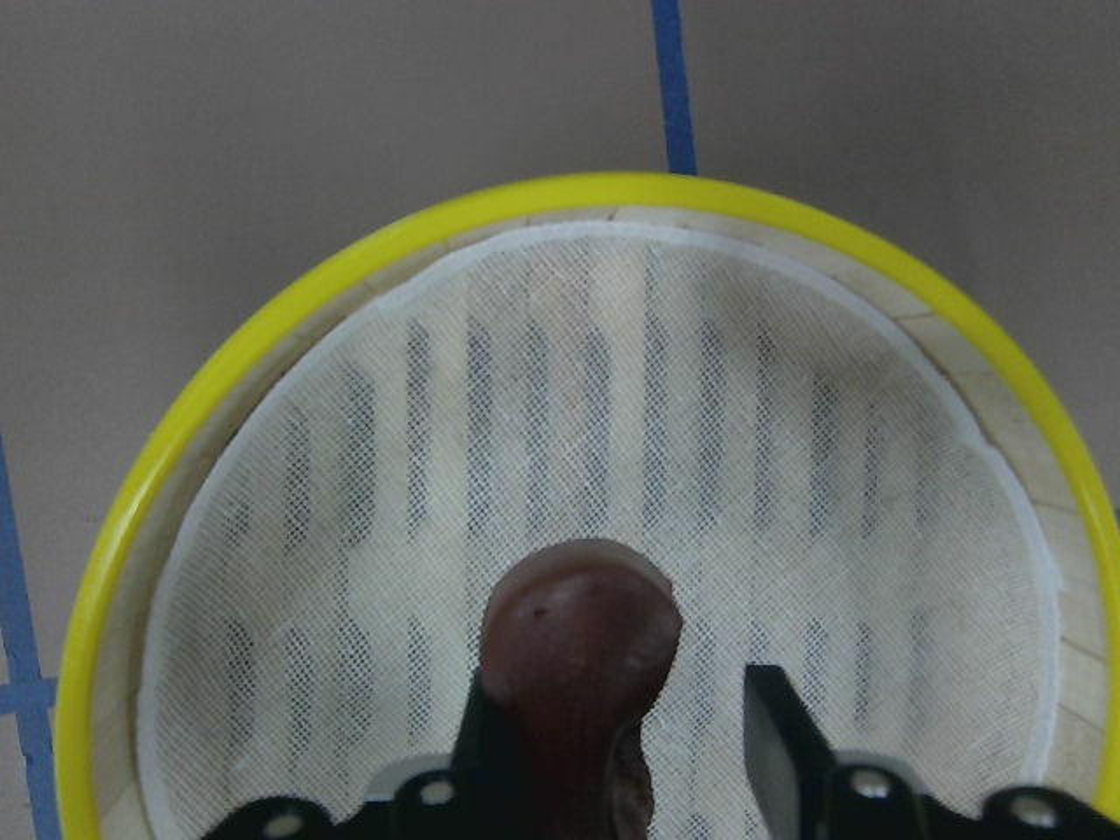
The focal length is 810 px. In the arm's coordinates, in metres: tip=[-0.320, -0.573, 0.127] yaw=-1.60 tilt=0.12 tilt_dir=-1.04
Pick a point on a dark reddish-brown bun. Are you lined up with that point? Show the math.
Dark reddish-brown bun: pixel (581, 639)
Going straight down, the gripper lands at: (627, 713)
Offset right in the image ≈ -0.012 m
Offset up in the image ≈ 0.023 m
Image right, in the arm's axes = (cos(yaw), sin(yaw)) = (cos(-1.60), sin(-1.60)) = (-0.029, -1.000)
Image up, in the arm's axes = (-sin(yaw), cos(yaw)) = (1.000, -0.029)
Move = offset right · image right + offset up · image up = -0.012 · (-0.029, -1.000) + 0.023 · (1.000, -0.029) = (0.023, 0.011) m
Target = tip + move = (-0.320, -0.573) + (0.023, 0.011) = (-0.297, -0.562) m
Length of the move = √(0.023² + 0.011²) = 0.025 m
Lined up (within 0.02 m)? 0.025 ≥ 0.02, so no
